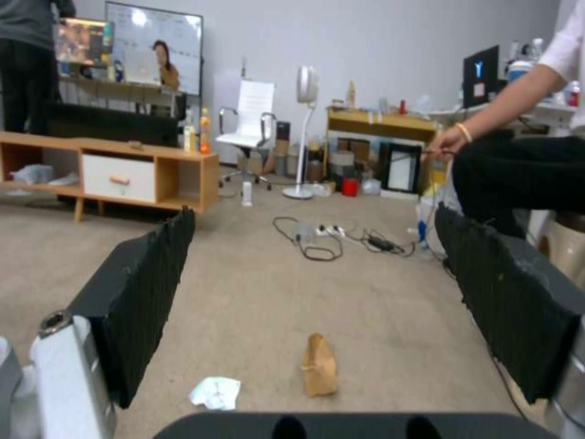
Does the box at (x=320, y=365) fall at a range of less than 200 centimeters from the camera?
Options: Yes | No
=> Yes
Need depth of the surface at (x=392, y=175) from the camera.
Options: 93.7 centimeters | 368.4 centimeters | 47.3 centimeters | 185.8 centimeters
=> 368.4 centimeters
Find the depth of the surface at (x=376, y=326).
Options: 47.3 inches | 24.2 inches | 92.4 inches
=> 47.3 inches
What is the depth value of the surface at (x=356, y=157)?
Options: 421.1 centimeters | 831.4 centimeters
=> 421.1 centimeters
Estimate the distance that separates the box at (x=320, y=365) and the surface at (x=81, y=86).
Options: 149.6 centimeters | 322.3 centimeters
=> 322.3 centimeters
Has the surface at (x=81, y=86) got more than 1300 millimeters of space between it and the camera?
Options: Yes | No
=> Yes
